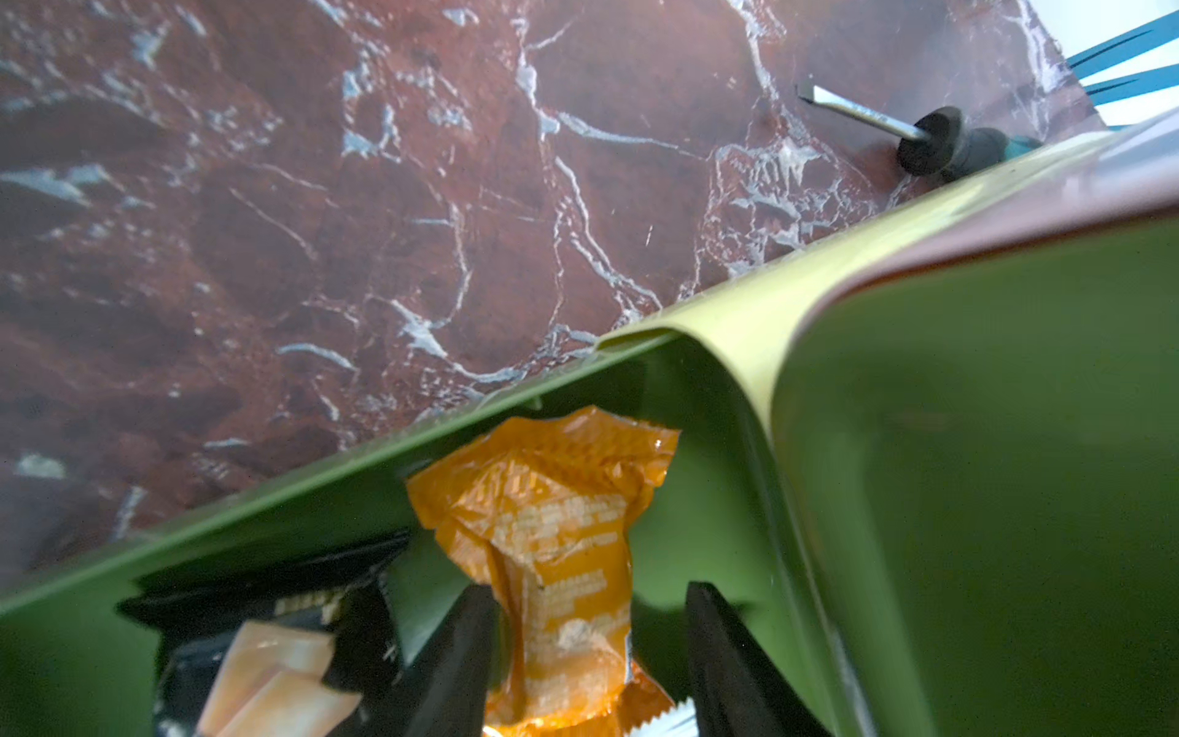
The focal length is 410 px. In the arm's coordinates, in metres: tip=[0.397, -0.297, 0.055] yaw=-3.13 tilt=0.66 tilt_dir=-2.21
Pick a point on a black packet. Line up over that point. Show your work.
Black packet: pixel (325, 592)
Going straight down, the gripper lands at: (581, 592)
Offset right in the picture ~ -0.054 m
Offset up in the picture ~ 0.005 m
Picture right, in the arm's axes = (cos(yaw), sin(yaw)) = (cos(-3.13), sin(-3.13)) = (-1.000, -0.012)
Picture up, in the arm's axes = (-sin(yaw), cos(yaw)) = (0.012, -1.000)
Move = offset right * picture right + offset up * picture up = -0.054 * (-1.000, -0.012) + 0.005 * (0.012, -1.000) = (0.054, -0.004) m
Goal = tip + move = (0.397, -0.297) + (0.054, -0.004) = (0.451, -0.301) m
Length of the move = sqrt(0.054**2 + (-0.004)**2) = 0.054 m
Lined up before the move (within 0.02 m)? 0.054 >= 0.02, so no
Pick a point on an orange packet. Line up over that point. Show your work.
Orange packet: pixel (530, 505)
Going straight down, the gripper lands at: (581, 592)
Offset right in the picture ~ -0.012 m
Offset up in the picture ~ 0.019 m
Picture right, in the arm's axes = (cos(yaw), sin(yaw)) = (cos(-3.13), sin(-3.13)) = (-1.000, -0.012)
Picture up, in the arm's axes = (-sin(yaw), cos(yaw)) = (0.012, -1.000)
Move = offset right * picture right + offset up * picture up = -0.012 * (-1.000, -0.012) + 0.019 * (0.012, -1.000) = (0.012, -0.019) m
Goal = tip + move = (0.397, -0.297) + (0.012, -0.019) = (0.409, -0.316) m
Length of the move = sqrt(0.012**2 + (-0.019)**2) = 0.022 m
Lined up before the move (within 0.02 m)? 0.022 >= 0.02, so no
